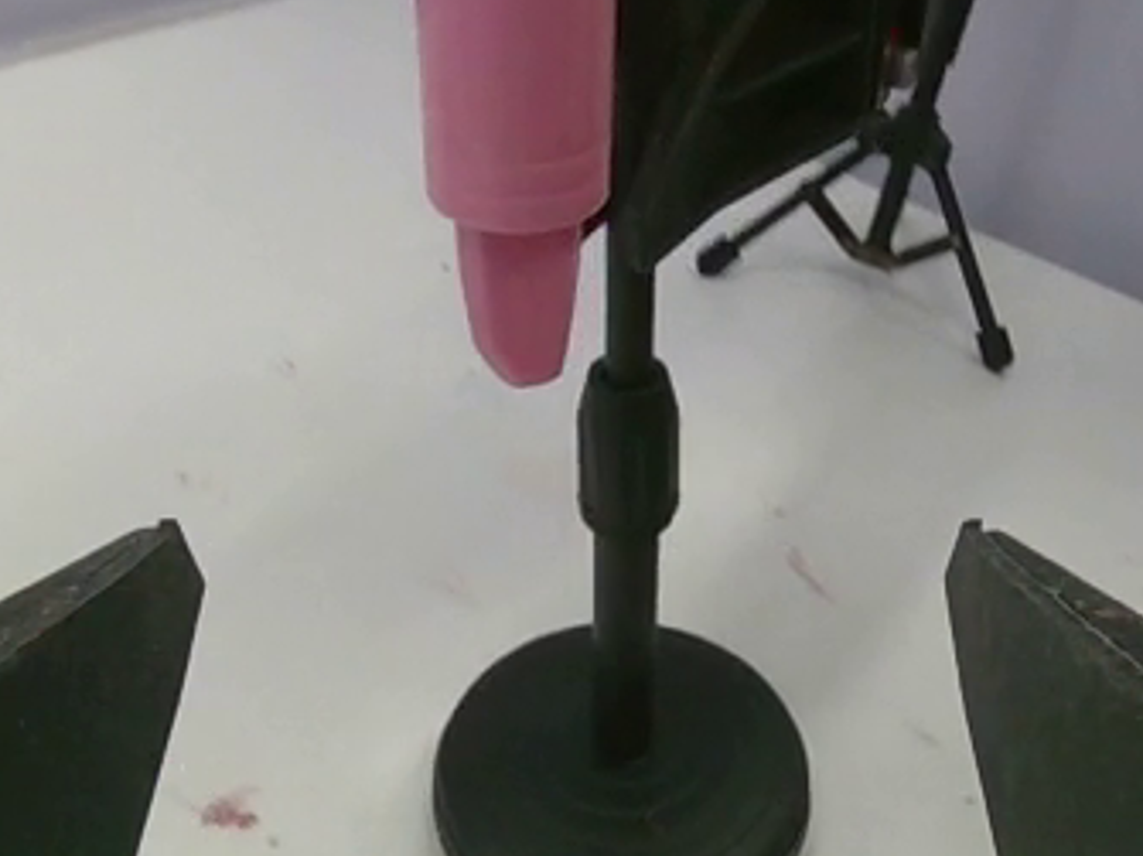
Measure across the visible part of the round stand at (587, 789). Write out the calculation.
Physical span: about 10.7 cm
Opposite edges: (435, 789), (806, 789)
Span in pixels = 806 - 435 = 371 px
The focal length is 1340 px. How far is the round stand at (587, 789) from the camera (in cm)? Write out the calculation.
Depth = focal length * physical span / span in pixels = 1340 * 10.7 / 371 = 38.6 cm
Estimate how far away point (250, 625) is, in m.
0.446
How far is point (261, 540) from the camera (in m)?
0.480
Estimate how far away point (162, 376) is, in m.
0.547
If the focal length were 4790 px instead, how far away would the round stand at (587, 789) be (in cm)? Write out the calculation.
Depth = focal length * physical span / span in pixels = 4790 * 10.7 / 371 = 138.1 cm
